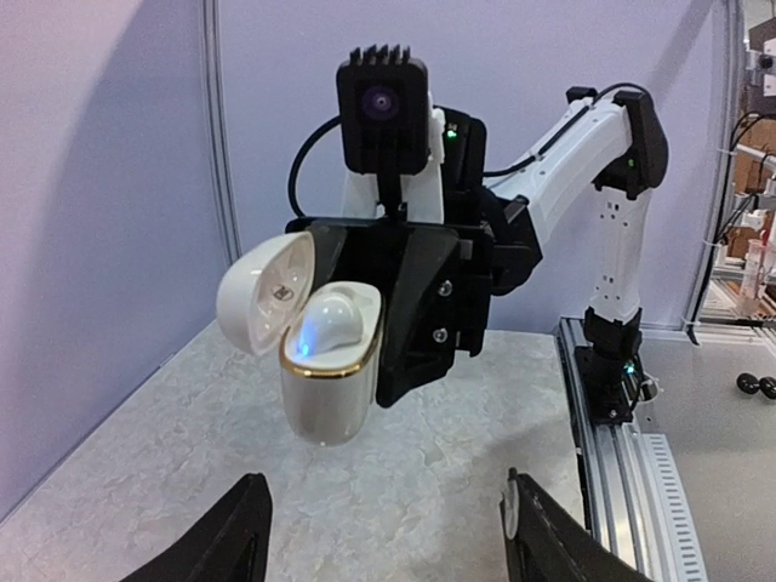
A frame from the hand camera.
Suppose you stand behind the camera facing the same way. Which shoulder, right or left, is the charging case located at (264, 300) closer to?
left
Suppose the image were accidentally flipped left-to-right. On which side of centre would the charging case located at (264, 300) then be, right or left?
right
